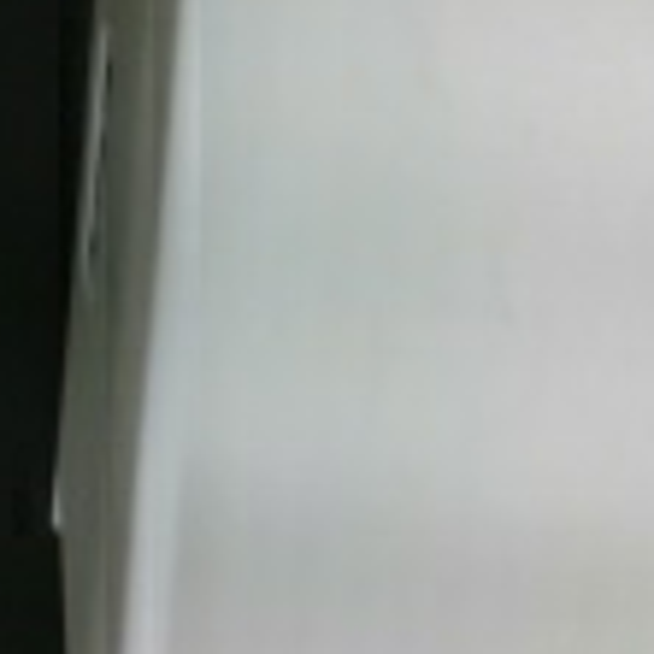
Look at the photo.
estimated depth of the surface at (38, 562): 0.194 m
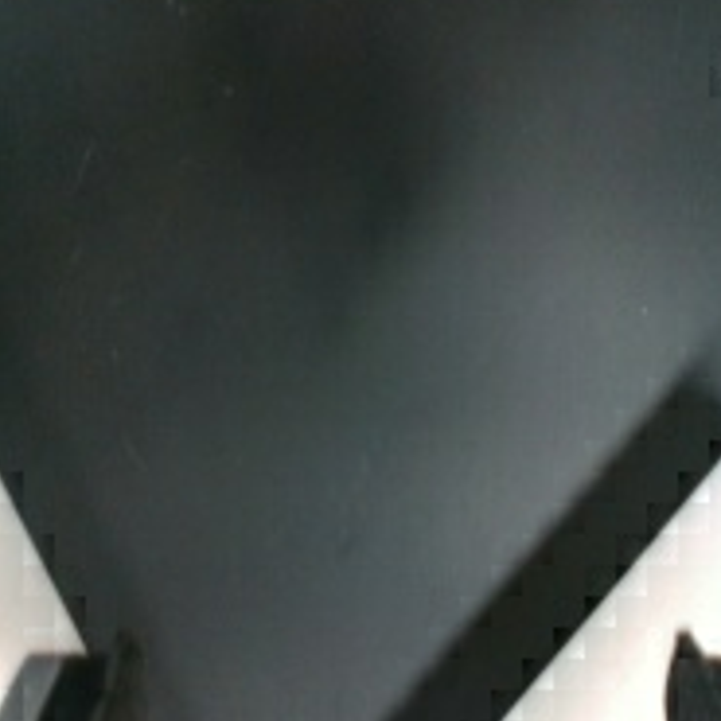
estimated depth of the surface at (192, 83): 0.135 m
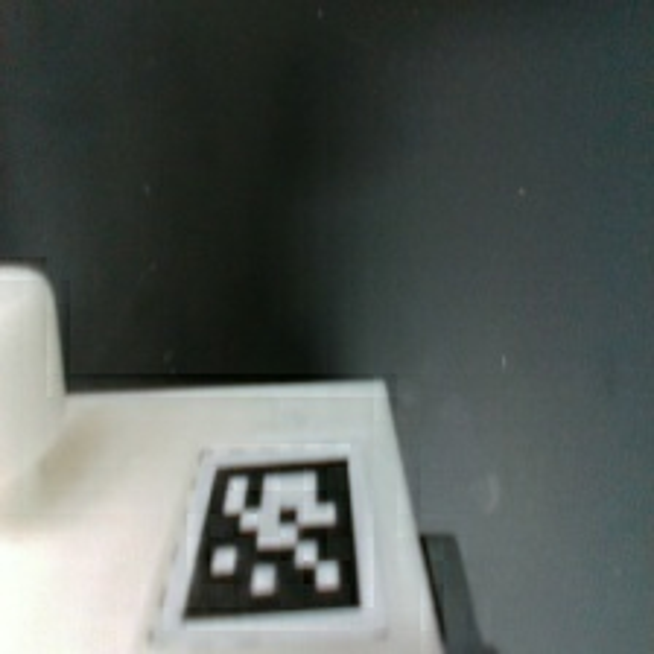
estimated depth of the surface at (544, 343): 0.134 m
